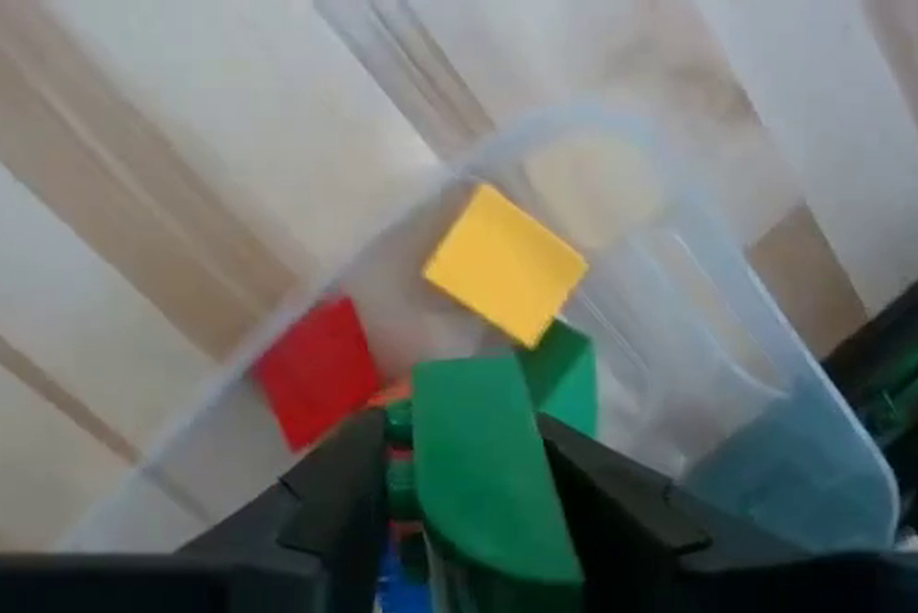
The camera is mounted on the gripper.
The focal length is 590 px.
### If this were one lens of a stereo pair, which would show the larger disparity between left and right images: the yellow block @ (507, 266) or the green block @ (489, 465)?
the green block

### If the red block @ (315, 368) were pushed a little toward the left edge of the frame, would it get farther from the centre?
yes

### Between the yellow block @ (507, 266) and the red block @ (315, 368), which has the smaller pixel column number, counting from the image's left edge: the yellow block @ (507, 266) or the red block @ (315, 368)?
the red block

